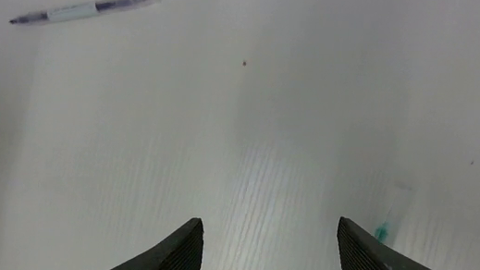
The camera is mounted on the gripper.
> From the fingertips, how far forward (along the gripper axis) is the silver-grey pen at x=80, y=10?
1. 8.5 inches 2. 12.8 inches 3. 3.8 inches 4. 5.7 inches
1. 8.5 inches
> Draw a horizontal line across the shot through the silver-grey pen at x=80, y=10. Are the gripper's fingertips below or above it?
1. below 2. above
1. below
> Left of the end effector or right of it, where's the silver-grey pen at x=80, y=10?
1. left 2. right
1. left
